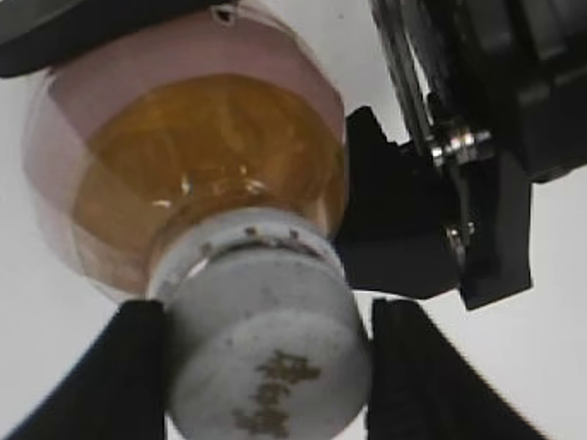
<question>Say the depth of pixel (480,134).
A. 261 mm B. 158 mm</question>
<answer>B.</answer>
<question>Say the depth of the white cap near (267,368).
A. 313 mm B. 188 mm C. 112 mm</question>
<answer>C.</answer>
<question>Say the depth of pixel (36,324).
A. 1311 mm B. 191 mm C. 690 mm D. 363 mm</question>
<answer>D.</answer>
<question>Say the depth of pixel (538,238).
A. 426 mm B. 211 mm</question>
<answer>A.</answer>
<question>Say the depth of pixel (348,387).
A. 313 mm B. 191 mm C. 116 mm</question>
<answer>C.</answer>
<question>Say the depth of pixel (110,103).
A. 142 mm B. 579 mm C. 1168 mm D. 287 mm</question>
<answer>A.</answer>
<question>Between pixel (476,396) and pixel (312,355), which is further from where the shot was taken?
A. pixel (312,355) B. pixel (476,396)</question>
<answer>A.</answer>
